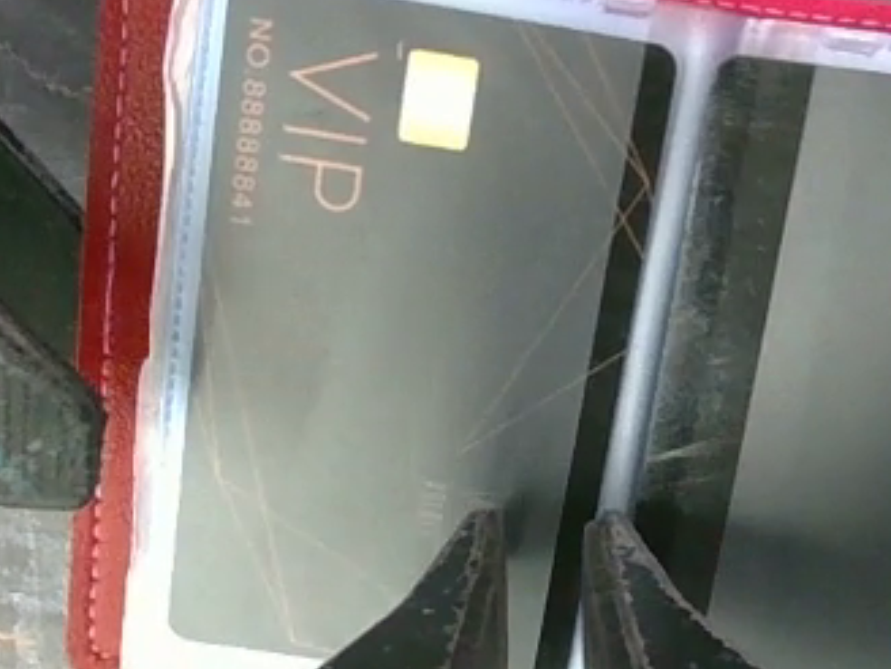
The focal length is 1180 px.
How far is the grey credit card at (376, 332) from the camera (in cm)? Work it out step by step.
Real span ≈ 5.9 cm
Opposite edges: (200, 303), (618, 374)
Span in the image = √((618 - 200)² + (374 - 303)²) = 424 px
Depth = focal length × real span / span in the image = 1180 × 5.9 / 424 = 16.4 cm
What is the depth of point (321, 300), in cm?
16.0
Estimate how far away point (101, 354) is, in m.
0.17
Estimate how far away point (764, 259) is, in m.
0.15
